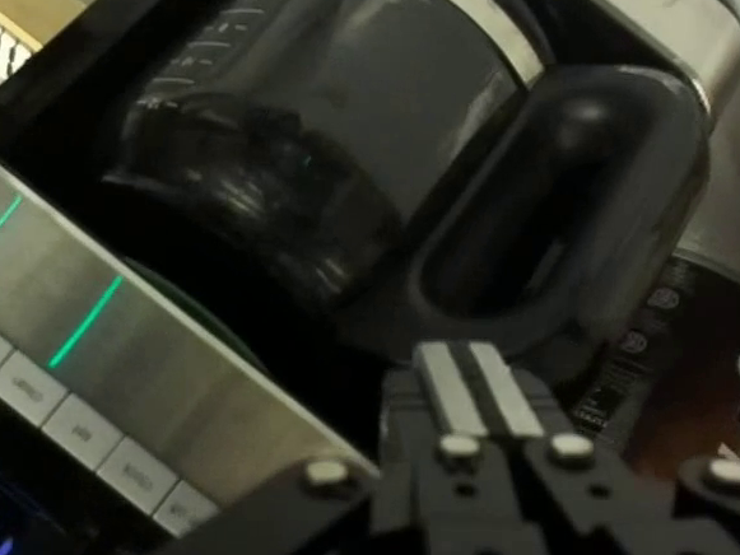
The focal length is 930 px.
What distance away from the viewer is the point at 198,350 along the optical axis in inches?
9.03

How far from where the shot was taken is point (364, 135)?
0.307m

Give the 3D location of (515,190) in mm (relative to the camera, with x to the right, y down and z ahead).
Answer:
(45, -27, 299)

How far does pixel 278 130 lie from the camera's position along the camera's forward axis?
29.8 cm

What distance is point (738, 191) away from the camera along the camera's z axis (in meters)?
0.419

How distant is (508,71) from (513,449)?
0.211 m

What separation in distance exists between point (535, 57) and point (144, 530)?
20.8cm

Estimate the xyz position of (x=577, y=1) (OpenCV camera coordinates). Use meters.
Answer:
(0.070, -0.094, 0.331)

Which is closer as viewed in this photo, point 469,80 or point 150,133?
point 150,133

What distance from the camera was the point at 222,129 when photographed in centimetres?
29.4

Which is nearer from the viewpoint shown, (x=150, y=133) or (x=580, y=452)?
(x=580, y=452)

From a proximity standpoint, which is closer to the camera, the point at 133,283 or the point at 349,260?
the point at 133,283

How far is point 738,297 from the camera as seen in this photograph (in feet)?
1.448

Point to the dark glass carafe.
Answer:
(353,91)

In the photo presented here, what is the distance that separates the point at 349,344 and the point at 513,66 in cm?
12.0

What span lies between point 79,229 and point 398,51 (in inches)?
5.33

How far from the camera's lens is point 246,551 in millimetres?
103

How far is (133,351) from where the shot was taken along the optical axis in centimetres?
22.2
